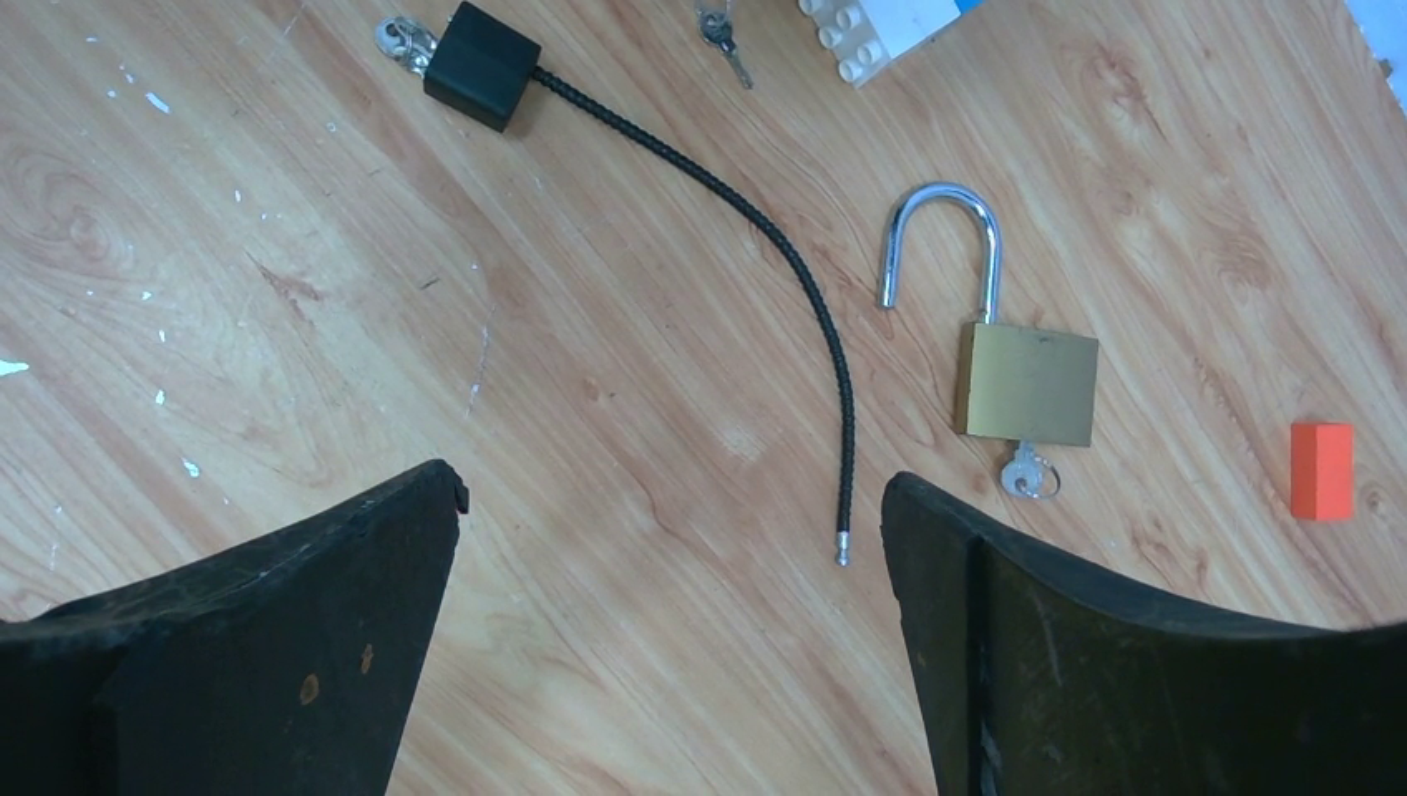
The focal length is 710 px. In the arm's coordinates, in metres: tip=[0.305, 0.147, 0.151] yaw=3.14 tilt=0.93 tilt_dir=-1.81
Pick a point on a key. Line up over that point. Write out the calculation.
Key: at (715, 33)
Where the gripper would land: (583, 445)
Offset right in the picture ≈ 0.054 m
Offset up in the picture ≈ 0.166 m
Picture right, in the arm's axes = (cos(yaw), sin(yaw)) = (cos(3.14), sin(3.14)) = (-1.000, 0.002)
Picture up, in the arm's axes = (-sin(yaw), cos(yaw)) = (-0.002, -1.000)
Move = offset right * picture right + offset up * picture up = 0.054 * (-1.000, 0.002) + 0.166 * (-0.002, -1.000) = (-0.054, -0.166) m
Target = tip + move = (0.305, 0.147) + (-0.054, -0.166) = (0.251, -0.019) m
Length of the move = sqrt((-0.054)^2 + (-0.166)^2) = 0.175 m
Lined up already (within 0.02 m)? 0.175 >= 0.02, so no
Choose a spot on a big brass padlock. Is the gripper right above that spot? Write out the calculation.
Big brass padlock: at (1027, 365)
Where the gripper would land: (583, 445)
Offset right in the picture ≈ 0.195 m
Offset up in the picture ≈ 0.031 m
Picture right, in the arm's axes = (cos(yaw), sin(yaw)) = (cos(3.14), sin(3.14)) = (-1.000, 0.002)
Picture up, in the arm's axes = (-sin(yaw), cos(yaw)) = (-0.002, -1.000)
Move = offset right * picture right + offset up * picture up = 0.195 * (-1.000, 0.002) + 0.031 * (-0.002, -1.000) = (-0.195, -0.031) m
Target = tip + move = (0.305, 0.147) + (-0.195, -0.031) = (0.110, 0.116) m
Length of the move = sqrt((-0.195)^2 + (-0.031)^2) = 0.197 m
Lined up (within 0.02 m)? 0.197 >= 0.02, so no
